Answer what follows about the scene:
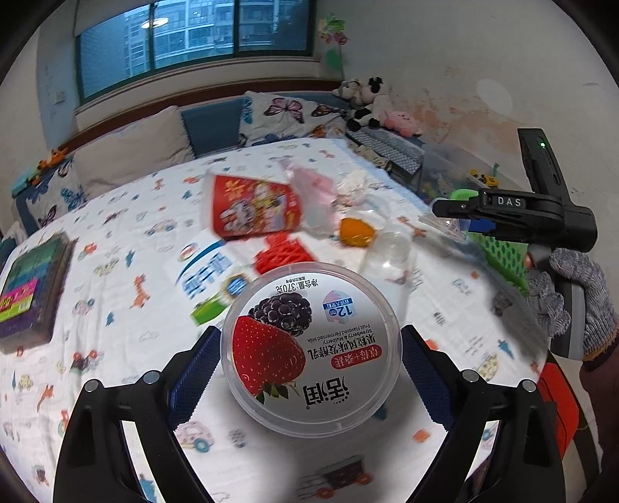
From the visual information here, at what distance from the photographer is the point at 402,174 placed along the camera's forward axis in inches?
41.44

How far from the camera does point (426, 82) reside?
866mm

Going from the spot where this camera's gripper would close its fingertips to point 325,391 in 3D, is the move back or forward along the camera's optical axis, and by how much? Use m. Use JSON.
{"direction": "back", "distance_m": 0.037}

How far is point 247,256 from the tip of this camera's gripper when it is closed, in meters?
0.161

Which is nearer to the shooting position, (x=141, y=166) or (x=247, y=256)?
(x=247, y=256)

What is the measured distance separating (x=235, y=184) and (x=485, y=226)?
11.44 inches

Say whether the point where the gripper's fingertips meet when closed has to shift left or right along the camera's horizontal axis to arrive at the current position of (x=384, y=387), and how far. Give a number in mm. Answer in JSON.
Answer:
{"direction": "right", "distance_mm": 35}

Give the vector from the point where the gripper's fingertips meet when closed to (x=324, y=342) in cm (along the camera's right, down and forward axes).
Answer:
(0.8, 0.1, -2.6)

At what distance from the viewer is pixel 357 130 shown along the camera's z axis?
1.207 meters

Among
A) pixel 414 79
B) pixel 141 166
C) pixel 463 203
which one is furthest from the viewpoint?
pixel 414 79

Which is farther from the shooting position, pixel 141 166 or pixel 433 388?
pixel 141 166

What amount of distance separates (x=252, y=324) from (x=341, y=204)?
0.909 feet

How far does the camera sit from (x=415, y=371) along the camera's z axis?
0.089m

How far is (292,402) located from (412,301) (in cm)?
18.7

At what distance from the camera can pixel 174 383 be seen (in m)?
0.066

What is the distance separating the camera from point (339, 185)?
1.052 ft

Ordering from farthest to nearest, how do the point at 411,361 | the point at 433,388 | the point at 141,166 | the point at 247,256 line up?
the point at 141,166 > the point at 247,256 > the point at 411,361 > the point at 433,388

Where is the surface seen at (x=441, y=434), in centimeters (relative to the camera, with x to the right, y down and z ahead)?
(11.1, 14.4, 13.8)

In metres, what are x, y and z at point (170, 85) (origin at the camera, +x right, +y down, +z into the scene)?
(-1.002, -1.293, 1.141)

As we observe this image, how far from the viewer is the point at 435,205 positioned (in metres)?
0.215

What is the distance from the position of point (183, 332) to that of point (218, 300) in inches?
2.65

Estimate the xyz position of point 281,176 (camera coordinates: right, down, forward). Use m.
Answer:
(-0.050, -0.159, 0.413)

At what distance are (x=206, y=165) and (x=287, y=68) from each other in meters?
1.699

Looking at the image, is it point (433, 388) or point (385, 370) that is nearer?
point (433, 388)

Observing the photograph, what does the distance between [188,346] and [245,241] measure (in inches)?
5.76

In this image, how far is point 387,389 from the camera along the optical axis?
0.095 meters

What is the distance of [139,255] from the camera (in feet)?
0.872
